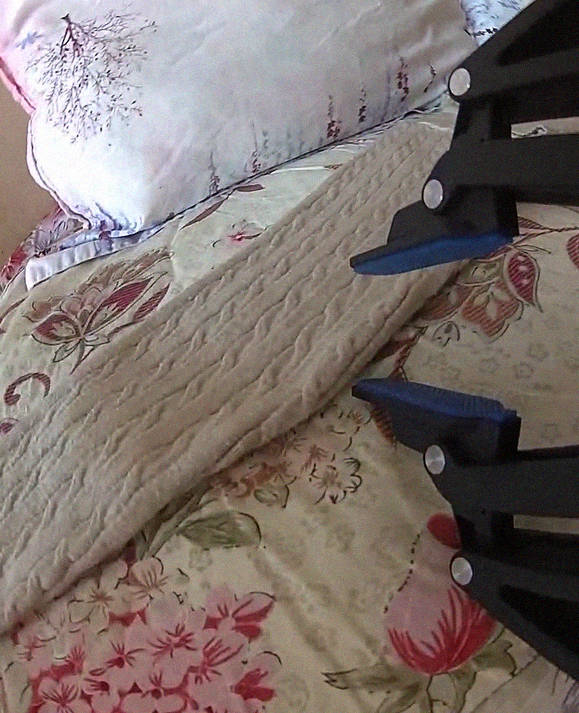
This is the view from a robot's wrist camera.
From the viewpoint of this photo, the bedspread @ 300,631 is 0.091m away.
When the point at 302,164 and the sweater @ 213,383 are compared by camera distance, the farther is the point at 302,164.
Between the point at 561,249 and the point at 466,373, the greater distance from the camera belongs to the point at 561,249.
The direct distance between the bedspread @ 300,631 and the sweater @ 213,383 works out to 0.104m.
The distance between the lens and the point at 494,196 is 0.065m.
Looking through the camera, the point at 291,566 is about 0.108m away.
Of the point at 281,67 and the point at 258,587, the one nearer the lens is the point at 258,587.
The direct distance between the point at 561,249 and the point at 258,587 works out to 0.217m.
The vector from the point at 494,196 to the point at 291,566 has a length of 0.116m.
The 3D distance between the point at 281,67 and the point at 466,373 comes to 0.252m.
